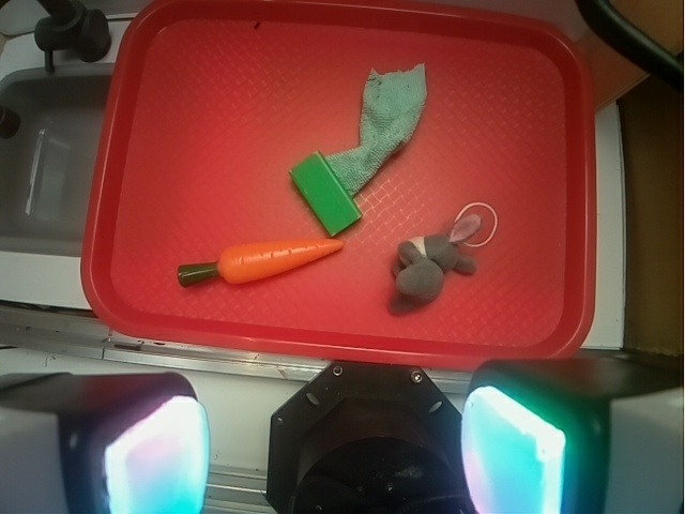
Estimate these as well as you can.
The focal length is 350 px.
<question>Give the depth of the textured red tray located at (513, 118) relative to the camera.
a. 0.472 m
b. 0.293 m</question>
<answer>b</answer>
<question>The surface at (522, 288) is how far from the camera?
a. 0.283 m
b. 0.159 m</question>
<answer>a</answer>
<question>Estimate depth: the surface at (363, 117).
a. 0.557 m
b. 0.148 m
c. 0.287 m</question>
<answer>c</answer>
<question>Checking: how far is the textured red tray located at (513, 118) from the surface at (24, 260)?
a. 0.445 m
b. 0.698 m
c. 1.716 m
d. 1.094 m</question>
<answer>a</answer>
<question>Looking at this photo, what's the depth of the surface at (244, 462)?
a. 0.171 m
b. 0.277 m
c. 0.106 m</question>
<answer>b</answer>
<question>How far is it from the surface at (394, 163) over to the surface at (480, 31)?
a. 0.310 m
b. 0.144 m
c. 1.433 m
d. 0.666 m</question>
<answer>b</answer>
